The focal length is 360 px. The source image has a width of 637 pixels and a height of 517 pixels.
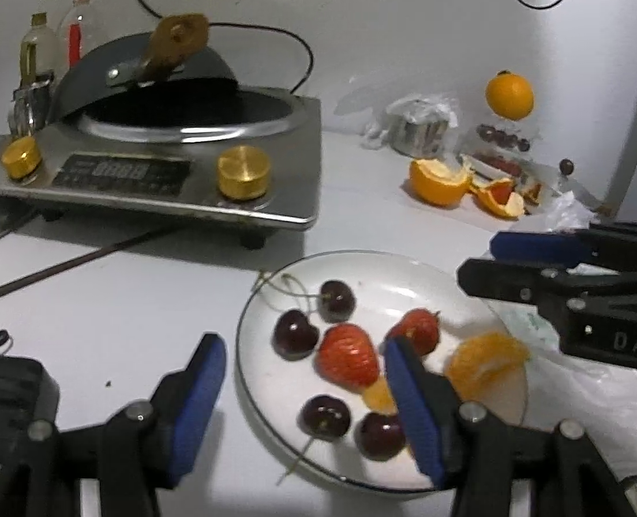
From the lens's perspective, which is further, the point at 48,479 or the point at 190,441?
the point at 190,441

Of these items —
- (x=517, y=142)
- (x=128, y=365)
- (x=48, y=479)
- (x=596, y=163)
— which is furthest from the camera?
(x=596, y=163)

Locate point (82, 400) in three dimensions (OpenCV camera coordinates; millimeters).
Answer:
(-138, 85, 162)

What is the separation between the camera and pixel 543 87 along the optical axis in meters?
0.638

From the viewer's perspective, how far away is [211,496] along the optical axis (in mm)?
140

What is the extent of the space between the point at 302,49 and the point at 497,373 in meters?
0.620

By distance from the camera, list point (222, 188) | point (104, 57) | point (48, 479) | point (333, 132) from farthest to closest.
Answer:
point (333, 132)
point (104, 57)
point (222, 188)
point (48, 479)

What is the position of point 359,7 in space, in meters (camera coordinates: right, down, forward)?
(0.083, -0.471, 0.541)

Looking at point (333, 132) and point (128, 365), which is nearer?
point (128, 365)

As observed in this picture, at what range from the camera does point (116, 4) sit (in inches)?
18.41

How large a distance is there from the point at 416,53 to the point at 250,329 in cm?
64.5

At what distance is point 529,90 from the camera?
0.514 m

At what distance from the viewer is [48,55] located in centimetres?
44.1

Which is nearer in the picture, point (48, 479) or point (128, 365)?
point (48, 479)

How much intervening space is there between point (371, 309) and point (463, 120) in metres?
0.606

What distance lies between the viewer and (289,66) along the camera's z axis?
59.9 cm

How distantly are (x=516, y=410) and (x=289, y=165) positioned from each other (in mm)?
245

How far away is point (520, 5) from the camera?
0.524m

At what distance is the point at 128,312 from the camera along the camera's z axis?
0.745 ft

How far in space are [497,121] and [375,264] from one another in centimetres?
49.0

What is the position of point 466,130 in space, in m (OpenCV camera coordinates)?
(0.323, -0.275, 0.684)

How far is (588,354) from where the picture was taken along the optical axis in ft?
0.288

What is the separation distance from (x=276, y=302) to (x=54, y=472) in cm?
18.2
